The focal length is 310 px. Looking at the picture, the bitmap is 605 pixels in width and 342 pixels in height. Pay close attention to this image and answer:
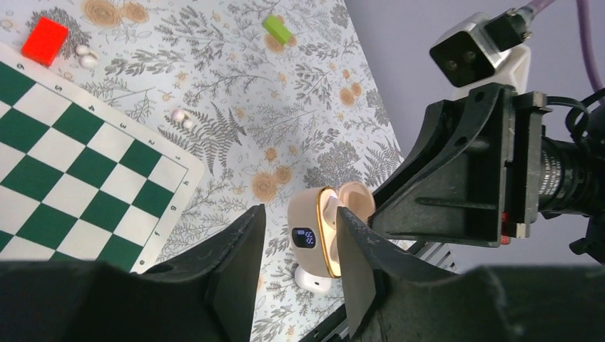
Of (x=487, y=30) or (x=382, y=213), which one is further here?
(x=487, y=30)

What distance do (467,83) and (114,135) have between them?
382 mm

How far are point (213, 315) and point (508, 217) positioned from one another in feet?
0.64

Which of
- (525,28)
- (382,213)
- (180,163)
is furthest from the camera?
(180,163)

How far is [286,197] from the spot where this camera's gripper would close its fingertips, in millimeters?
351

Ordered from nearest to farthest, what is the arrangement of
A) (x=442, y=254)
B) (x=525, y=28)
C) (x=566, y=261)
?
1. (x=525, y=28)
2. (x=566, y=261)
3. (x=442, y=254)

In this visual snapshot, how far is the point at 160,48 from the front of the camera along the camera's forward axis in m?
0.43

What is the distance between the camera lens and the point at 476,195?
7.61 inches

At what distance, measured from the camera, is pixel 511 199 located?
0.19 m

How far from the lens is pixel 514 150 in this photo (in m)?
0.19

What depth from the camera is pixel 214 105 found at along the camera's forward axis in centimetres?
45.7

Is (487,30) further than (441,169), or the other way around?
(487,30)

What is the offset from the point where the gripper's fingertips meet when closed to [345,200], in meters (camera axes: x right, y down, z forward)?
(0.027, -0.003, 0.034)

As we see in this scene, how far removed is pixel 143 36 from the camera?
16.34 inches

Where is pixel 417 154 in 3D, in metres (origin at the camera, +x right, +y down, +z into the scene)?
(0.080, -0.014, 0.216)

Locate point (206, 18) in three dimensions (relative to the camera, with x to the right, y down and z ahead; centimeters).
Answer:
(-15.3, -24.6, 47.9)

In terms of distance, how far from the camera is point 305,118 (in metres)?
0.56

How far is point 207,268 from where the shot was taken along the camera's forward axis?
7.3 centimetres

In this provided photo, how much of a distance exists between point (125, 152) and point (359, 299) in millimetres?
376

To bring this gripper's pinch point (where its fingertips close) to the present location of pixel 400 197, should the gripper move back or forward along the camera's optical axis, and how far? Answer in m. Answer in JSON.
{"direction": "forward", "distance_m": 0.032}

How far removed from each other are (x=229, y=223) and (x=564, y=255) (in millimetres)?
616

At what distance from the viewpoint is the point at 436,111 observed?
0.23m

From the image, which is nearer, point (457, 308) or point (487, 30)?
point (457, 308)

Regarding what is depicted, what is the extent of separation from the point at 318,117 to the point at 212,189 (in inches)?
9.83

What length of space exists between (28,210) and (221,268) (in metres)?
0.35

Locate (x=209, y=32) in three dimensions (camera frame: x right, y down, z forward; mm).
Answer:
(-148, -222, 477)

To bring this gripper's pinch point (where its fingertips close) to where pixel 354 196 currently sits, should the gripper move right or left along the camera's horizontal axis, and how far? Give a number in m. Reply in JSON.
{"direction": "right", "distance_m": 0.033}
